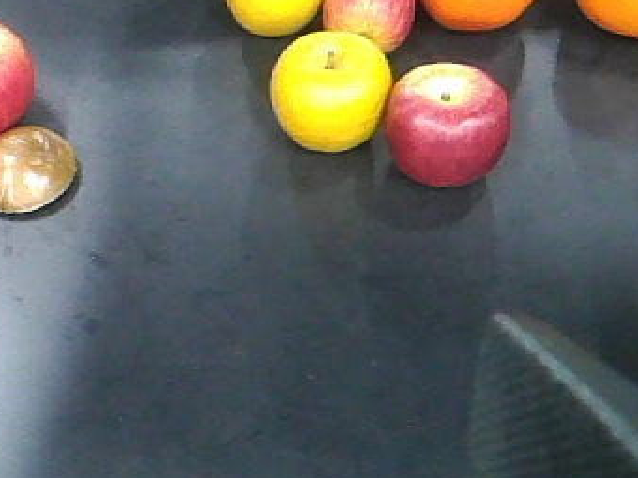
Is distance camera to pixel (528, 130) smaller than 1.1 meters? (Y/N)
Y
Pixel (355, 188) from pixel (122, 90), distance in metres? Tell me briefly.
Straight-line distance, pixel (355, 188) to pixel (122, 90): 0.195 meters.
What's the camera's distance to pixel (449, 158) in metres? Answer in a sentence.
Pixel (449, 158) sits 0.591 meters from the camera.
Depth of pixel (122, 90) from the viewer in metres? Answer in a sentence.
The z-distance from the camera to pixel (122, 90) is 0.682 meters.
